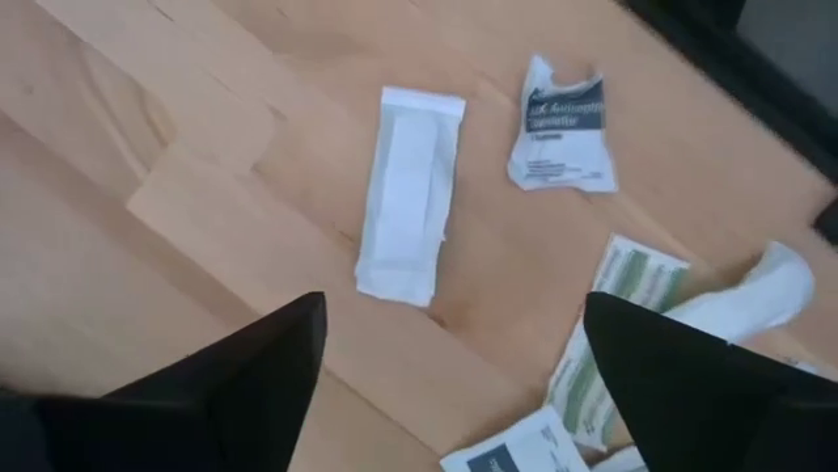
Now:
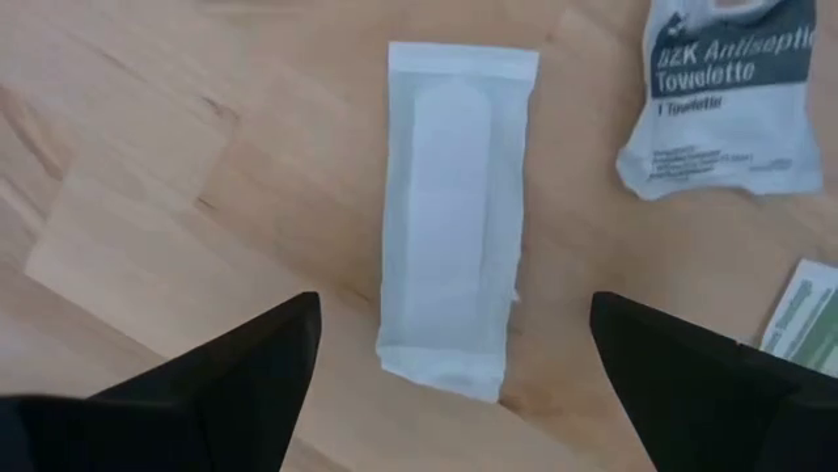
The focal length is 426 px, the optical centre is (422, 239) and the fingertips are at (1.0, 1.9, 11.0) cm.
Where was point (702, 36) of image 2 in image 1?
[549, 100]
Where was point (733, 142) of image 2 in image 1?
[570, 160]
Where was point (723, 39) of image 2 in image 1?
[559, 103]
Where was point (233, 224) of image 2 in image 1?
[274, 186]
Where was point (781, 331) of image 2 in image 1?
[605, 278]
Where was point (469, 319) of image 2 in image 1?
[414, 251]
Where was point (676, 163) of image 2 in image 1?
[539, 169]
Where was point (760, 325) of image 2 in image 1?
[592, 274]
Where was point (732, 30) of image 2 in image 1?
[566, 100]
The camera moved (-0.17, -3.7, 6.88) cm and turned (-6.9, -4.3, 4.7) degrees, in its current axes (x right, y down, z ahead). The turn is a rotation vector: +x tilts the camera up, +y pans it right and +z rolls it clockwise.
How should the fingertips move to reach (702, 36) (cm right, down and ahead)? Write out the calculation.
In image 1: (549, 100)
Lens distortion: small
Without the rotation = (549, 100) rotated by (6.9, 4.3, -4.7) degrees = (577, 24)
Shift in x = 577 - 702 = -125 px
Pixels from centre = 577 - 422 = 155 px
Depth = (focal length × move right - pixels from centre × move ahead) / shift = (426 × (-0.17) - 155 × 6.88) / (-125) = (-72.42 - 1066.4) / (-125) = -1138.82 / (-125) = 9.1 cm
Right of the camera = (x - centre x) × depth / focal length = (702 - 422) × 9.1 / 426 = 6.0 cm
Down from the camera = (y - centre y) × depth / focal length = (36 - 239) × 9.1 / 426 = -4.3 cm
Offset = (right, down, depth) - fingertips = (6.0, -4.3, 9.1) - (1.0, 1.9, 11.0) = (5.0, -6.2, -1.9) cm
Between the fingers? no
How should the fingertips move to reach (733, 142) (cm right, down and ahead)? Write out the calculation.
In image 1: (570, 160)
Lens distortion: small
Without the rotation = (570, 160) rotated by (6.9, 4.3, -4.7) degrees = (603, 88)
Shift in x = 603 - 733 = -130 px
Pixels from centre = 603 - 422 = 181 px
Depth = (focal length × move right - pixels from centre × move ahead) / shift = (426 × (-0.17) - 181 × 6.88) / (-130) = (-72.42 - 1245.28) / (-130) = -1317.7 / (-130) = 10.1 cm
Right of the camera ≈ 7.5 cm
Down from the camera ≈ -2.4 cm
Offset = (right, down, depth) - fingertips = (7.5, -2.4, 10.1) - (1.0, 1.9, 11.0) = (6.5, -4.3, -0.9) cm
Between the fingers? no
